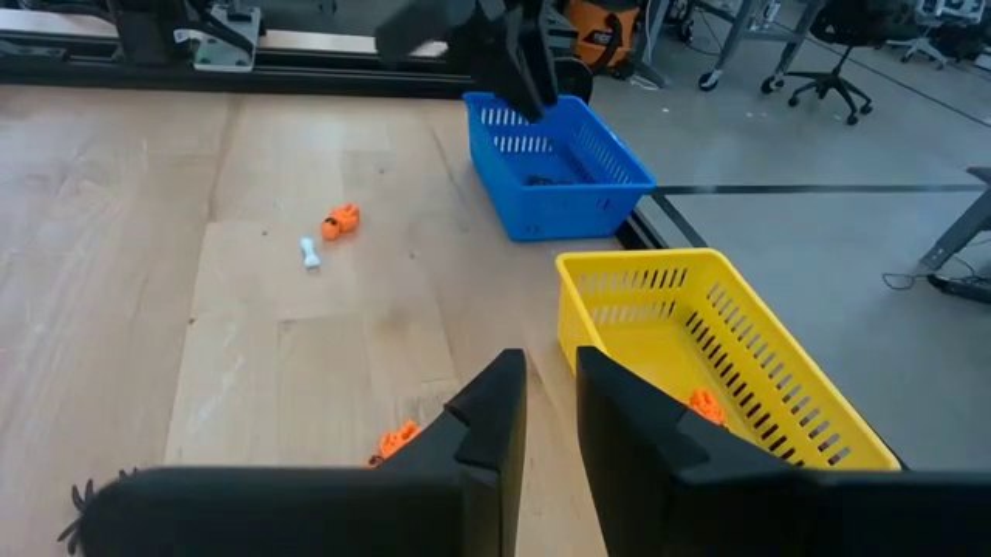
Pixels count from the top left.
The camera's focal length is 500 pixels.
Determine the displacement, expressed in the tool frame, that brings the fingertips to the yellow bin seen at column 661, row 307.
3.7 inches to the right / 3.0 inches down / 8.0 inches forward
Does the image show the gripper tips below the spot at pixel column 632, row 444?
no
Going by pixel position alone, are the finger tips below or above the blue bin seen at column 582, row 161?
below
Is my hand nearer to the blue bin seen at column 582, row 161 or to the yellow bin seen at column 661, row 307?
the yellow bin
